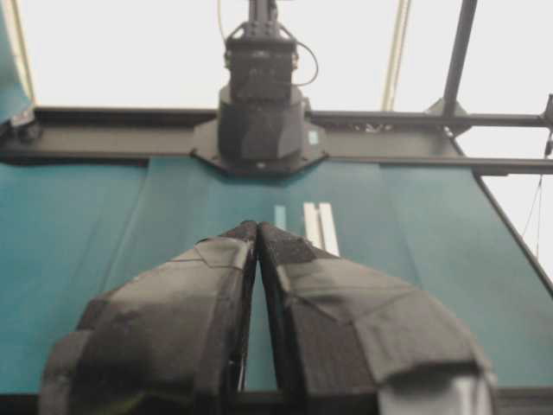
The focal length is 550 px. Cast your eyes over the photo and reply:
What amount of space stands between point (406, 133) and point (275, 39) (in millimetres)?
335

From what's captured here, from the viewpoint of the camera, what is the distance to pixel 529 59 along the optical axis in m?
1.225

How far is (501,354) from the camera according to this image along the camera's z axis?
0.508 m

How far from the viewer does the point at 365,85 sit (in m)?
1.530

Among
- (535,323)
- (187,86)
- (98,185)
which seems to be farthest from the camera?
(187,86)

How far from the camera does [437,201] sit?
752mm

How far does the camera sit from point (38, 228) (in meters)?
0.673

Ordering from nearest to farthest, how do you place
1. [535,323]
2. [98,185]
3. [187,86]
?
[535,323], [98,185], [187,86]

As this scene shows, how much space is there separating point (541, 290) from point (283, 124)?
0.378 metres

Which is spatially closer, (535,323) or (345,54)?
(535,323)

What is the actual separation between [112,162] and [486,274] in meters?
0.533

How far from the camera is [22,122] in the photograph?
83.3 cm

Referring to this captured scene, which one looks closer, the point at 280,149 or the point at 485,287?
the point at 485,287

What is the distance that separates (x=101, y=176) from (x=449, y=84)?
0.582 m

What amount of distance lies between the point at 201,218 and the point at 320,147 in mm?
243

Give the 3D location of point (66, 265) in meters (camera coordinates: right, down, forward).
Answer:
(-0.223, 0.069, 0.610)

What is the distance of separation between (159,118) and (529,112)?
705 mm

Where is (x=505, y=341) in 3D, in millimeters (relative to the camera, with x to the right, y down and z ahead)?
(229, 131, 523)

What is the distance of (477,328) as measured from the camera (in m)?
0.539

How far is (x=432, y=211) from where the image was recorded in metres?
0.728

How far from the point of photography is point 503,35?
1.211 metres

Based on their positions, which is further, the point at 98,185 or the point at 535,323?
the point at 98,185

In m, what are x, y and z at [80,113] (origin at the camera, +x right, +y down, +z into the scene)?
(-0.303, -0.147, 0.896)
